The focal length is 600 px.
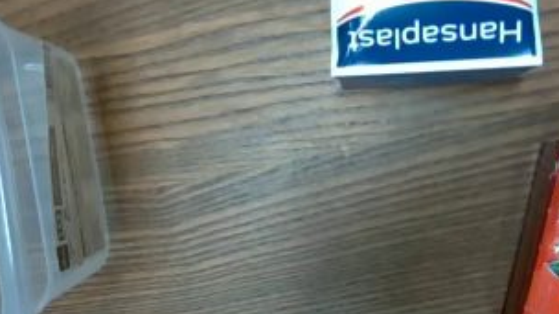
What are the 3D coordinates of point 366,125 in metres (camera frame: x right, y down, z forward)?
(0.039, -0.014, 0.270)

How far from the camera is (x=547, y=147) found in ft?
0.826

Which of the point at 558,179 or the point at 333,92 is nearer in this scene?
the point at 558,179

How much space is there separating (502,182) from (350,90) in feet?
0.253

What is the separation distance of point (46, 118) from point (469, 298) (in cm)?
19.4

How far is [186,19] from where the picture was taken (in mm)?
279

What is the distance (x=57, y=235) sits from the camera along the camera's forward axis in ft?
0.742

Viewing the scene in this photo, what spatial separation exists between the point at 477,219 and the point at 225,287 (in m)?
0.118

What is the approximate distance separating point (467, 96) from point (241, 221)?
115 mm

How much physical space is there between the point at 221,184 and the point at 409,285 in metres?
0.096

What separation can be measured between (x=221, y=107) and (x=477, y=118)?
114mm

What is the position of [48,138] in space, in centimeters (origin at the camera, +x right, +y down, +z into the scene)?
(-8.9, -0.7, 22.7)

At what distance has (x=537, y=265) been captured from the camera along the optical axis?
0.231 m

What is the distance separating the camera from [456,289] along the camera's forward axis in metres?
0.267

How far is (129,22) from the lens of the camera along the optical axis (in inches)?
11.14

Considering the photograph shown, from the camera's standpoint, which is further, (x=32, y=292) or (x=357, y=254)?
(x=357, y=254)

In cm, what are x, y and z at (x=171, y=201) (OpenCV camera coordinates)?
(-5.2, 2.1, 28.2)

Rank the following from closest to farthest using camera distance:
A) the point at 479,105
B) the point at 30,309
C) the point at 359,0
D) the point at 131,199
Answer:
the point at 30,309 < the point at 359,0 < the point at 479,105 < the point at 131,199

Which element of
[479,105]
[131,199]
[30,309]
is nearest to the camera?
[30,309]

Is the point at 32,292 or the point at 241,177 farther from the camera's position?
the point at 241,177

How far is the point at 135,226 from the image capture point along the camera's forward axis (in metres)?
0.285

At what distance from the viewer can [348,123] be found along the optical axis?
0.271 meters

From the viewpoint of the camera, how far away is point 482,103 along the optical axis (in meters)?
0.263
